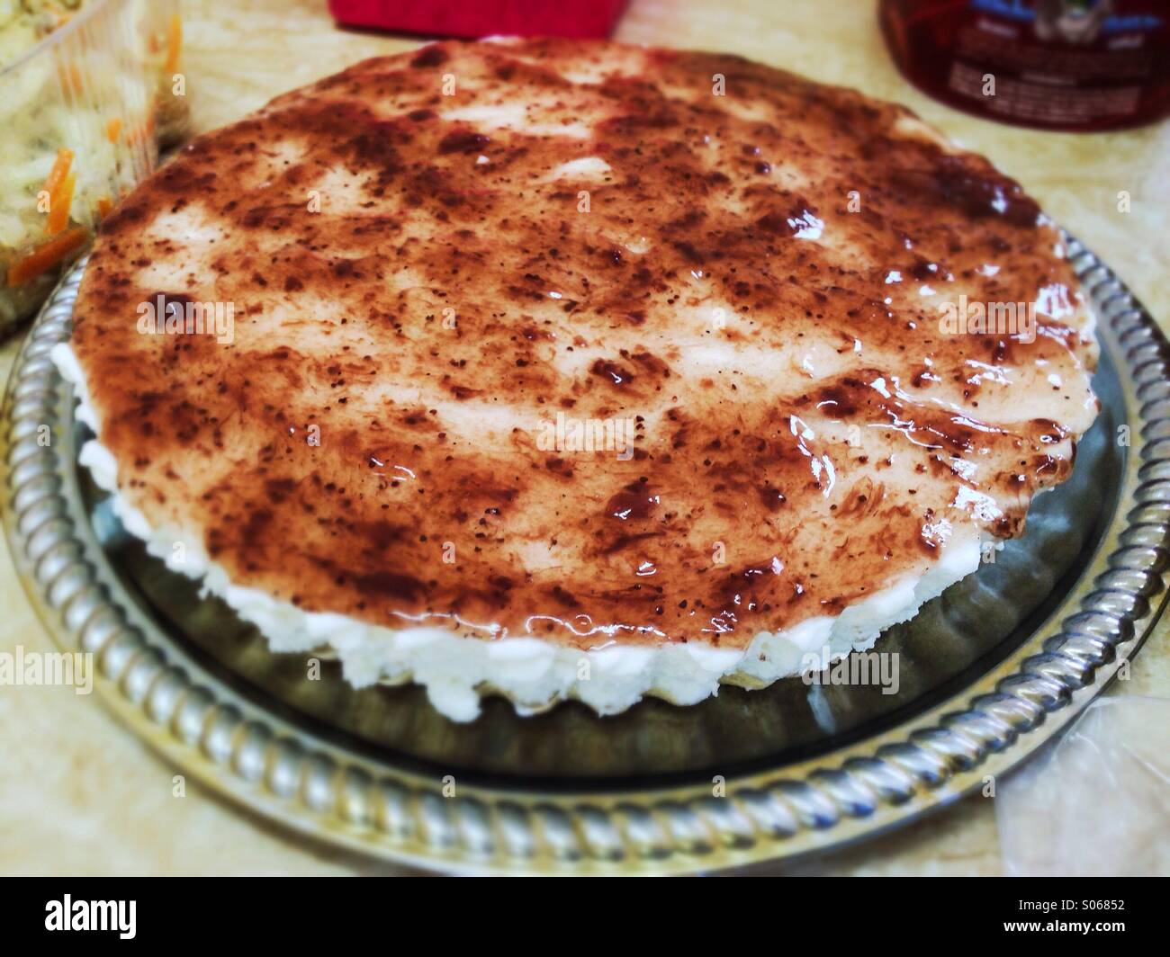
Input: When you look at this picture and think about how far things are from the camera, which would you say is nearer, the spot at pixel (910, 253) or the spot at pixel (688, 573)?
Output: The spot at pixel (688, 573).
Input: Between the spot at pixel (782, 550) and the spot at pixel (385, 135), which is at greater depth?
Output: The spot at pixel (385, 135).
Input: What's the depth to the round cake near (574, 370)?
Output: Approximately 44.3 cm.
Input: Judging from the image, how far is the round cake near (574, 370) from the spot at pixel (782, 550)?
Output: Approximately 7.1 cm.
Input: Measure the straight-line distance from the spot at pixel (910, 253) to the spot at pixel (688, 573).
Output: Approximately 13.2 cm.
